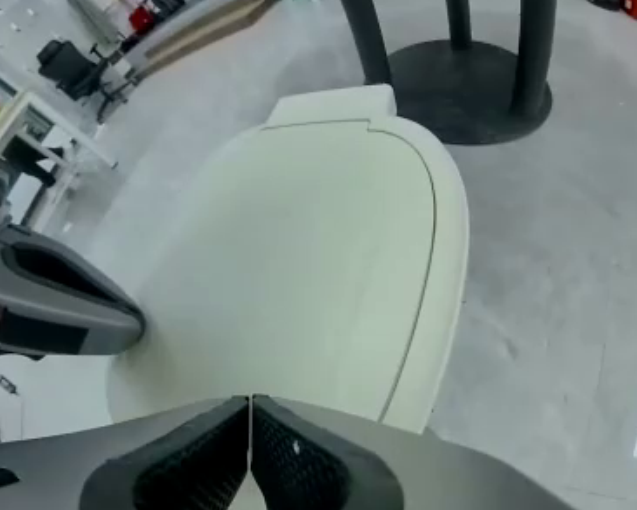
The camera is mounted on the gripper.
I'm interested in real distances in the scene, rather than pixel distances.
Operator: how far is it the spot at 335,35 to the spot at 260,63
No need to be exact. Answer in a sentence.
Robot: I'd say 0.4 meters.
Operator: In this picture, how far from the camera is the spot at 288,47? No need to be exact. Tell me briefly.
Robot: 1.2 meters or so.
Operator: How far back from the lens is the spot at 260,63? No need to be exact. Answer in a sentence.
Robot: The spot at 260,63 sits about 1.2 meters away.
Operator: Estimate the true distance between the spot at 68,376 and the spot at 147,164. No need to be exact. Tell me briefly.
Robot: 1.1 meters
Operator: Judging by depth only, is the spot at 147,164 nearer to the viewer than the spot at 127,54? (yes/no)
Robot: yes
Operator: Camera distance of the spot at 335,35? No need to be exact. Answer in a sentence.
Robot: It's roughly 1.1 meters from the lens.
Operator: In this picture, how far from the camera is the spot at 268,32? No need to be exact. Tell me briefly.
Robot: Maybe 1.5 meters.
